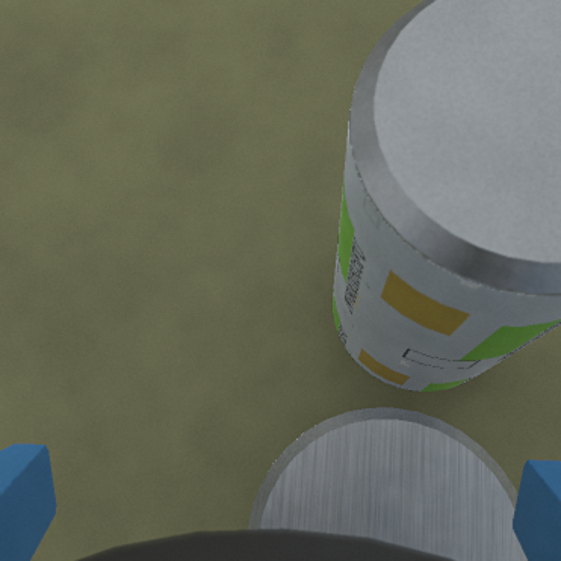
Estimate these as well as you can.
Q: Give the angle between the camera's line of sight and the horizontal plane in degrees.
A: about 70°
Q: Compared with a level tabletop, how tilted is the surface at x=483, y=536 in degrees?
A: about 0°
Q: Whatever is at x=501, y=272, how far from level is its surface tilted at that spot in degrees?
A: about 45°
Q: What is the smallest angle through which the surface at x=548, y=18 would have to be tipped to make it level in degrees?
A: about 0°
